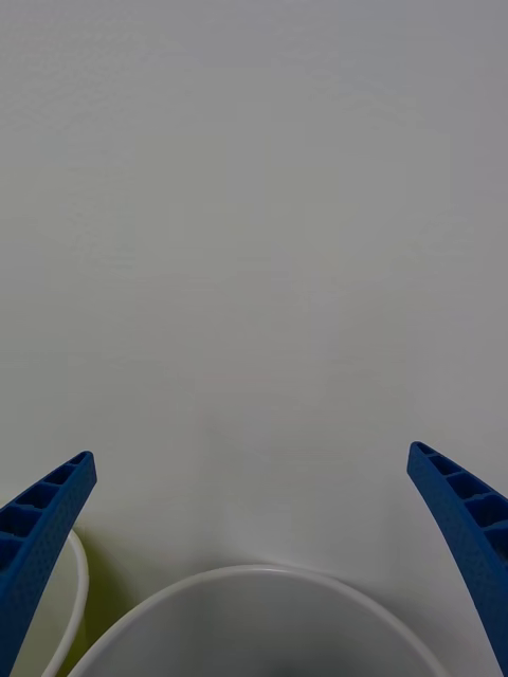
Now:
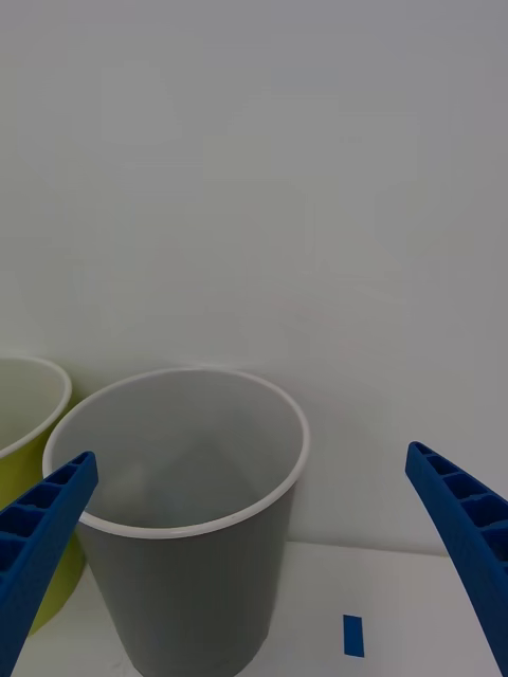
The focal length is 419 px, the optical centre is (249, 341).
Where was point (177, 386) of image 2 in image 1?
[249, 596]
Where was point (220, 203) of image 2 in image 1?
[338, 334]
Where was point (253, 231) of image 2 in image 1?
[394, 381]
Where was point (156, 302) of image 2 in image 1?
[223, 468]
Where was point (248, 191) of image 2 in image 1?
[390, 318]
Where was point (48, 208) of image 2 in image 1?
[71, 326]
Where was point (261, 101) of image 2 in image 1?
[429, 163]
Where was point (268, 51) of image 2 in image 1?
[450, 72]
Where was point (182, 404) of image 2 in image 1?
[256, 622]
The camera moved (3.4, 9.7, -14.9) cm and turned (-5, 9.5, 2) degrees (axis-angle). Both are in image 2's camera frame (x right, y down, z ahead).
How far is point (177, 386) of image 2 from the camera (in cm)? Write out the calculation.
Same point in image 1: (249, 596)
Lens distortion: small
Without the rotation = (249, 596) rotated by (5, -9.5, -2) degrees = (189, 552)
Parallax in y = 552 - 386 = 166 px
Pixels from centre = 552 - 341 = 211 px
Depth = (focal length · move down - pixels from centre · move ahead) / parallax = (419 · 9.7 - 211 · (-14.9)) / 166 = (4064.3 - (-3143.9)) / 166 = 7208.2 / 166 = 43.4 cm
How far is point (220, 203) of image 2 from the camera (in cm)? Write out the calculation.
Same point in image 1: (338, 334)
Lens distortion: small
Without the rotation = (338, 334) rotated by (5, -9.5, -2) degrees = (267, 296)
Parallax in y = 296 - 203 = 93 px
Pixels from centre = 296 - 341 = -45 px
Depth = (focal length · move down - pixels from centre · move ahead) / parallax = (419 · 9.7 - (-45) · (-14.9)) / 93 = (4064.3 - 670.5) / 93 = 3393.8 / 93 = 36.5 cm
